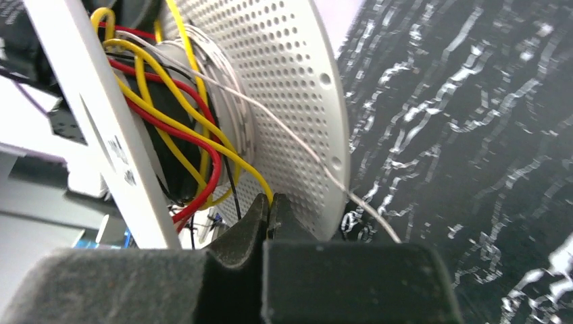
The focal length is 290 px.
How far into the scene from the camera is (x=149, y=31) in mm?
188

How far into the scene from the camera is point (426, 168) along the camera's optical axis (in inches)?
12.48

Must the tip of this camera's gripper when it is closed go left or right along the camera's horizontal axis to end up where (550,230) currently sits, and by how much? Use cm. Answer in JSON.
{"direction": "right", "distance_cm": 18.8}

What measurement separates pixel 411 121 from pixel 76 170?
19.19 inches

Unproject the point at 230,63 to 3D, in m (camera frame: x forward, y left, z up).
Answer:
(0.150, 0.029, 0.052)

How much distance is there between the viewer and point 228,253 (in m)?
0.073

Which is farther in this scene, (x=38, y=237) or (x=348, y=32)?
(x=38, y=237)

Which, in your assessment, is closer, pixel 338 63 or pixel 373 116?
pixel 373 116

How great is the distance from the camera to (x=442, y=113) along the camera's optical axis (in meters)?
0.318

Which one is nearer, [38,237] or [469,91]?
[469,91]

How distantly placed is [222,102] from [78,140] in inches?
11.26

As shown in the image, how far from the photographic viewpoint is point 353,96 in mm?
527

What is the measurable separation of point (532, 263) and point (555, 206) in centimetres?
4.2

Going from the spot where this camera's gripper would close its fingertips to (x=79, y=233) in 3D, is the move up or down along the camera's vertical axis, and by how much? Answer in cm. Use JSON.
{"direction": "down", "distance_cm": 59.5}

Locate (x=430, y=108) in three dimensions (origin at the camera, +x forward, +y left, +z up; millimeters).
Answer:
(338, -167, 66)

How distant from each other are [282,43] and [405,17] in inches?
16.31

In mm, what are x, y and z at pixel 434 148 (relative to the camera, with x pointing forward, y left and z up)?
(316, -159, 18)

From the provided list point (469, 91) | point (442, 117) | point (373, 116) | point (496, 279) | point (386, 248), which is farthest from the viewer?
point (373, 116)

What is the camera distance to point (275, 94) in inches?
5.38

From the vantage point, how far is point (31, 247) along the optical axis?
2.430 metres

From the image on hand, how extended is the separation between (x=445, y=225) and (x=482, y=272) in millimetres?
52

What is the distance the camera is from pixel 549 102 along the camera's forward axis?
0.222 m

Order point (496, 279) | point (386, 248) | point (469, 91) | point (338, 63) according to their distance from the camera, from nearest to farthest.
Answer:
point (386, 248) → point (496, 279) → point (469, 91) → point (338, 63)

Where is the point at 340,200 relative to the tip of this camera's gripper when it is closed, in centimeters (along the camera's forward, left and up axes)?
(-2.7, -3.0, 0.3)

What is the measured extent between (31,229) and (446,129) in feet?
10.643

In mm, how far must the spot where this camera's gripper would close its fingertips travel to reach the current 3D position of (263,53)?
70

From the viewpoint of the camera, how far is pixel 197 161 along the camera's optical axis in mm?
157
